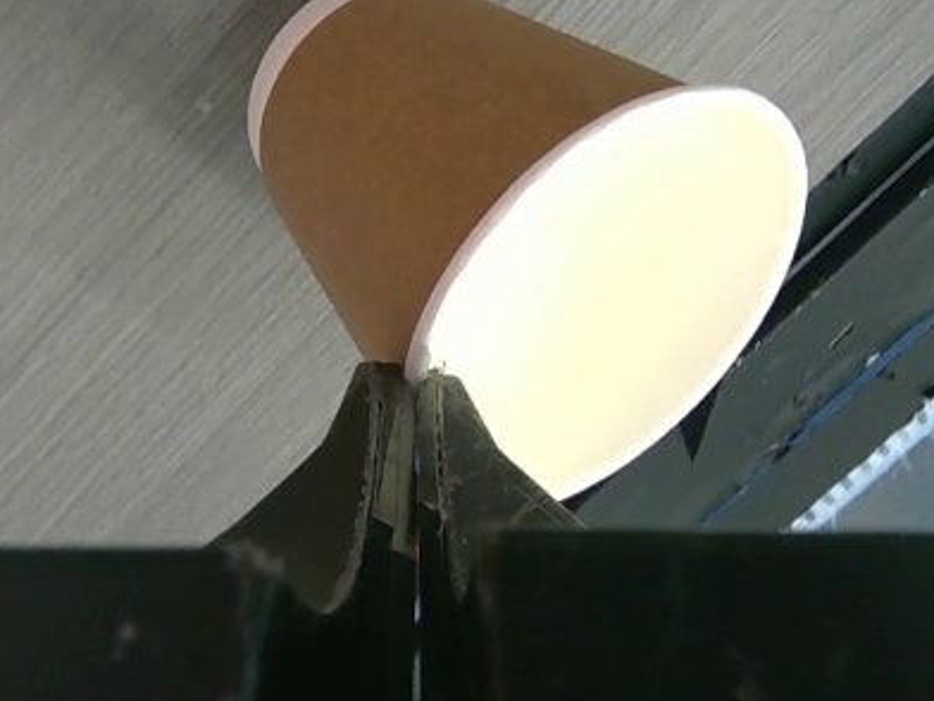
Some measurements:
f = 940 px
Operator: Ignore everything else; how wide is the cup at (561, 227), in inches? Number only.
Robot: 2.4
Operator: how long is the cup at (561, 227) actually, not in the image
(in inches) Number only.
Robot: 4.5
